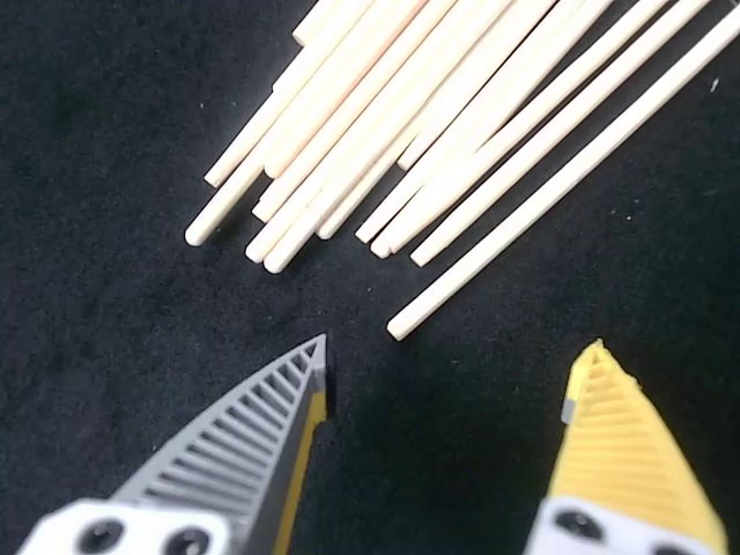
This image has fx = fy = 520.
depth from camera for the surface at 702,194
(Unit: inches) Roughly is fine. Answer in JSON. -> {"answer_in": 5}
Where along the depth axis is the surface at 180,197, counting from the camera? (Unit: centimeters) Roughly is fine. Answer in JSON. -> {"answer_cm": 17}
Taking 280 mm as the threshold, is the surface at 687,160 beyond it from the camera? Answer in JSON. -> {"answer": false}
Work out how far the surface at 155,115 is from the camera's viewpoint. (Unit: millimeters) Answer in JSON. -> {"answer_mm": 173}
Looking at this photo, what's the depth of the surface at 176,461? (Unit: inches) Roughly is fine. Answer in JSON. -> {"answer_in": 4}
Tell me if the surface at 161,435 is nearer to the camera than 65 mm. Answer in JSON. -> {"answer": false}
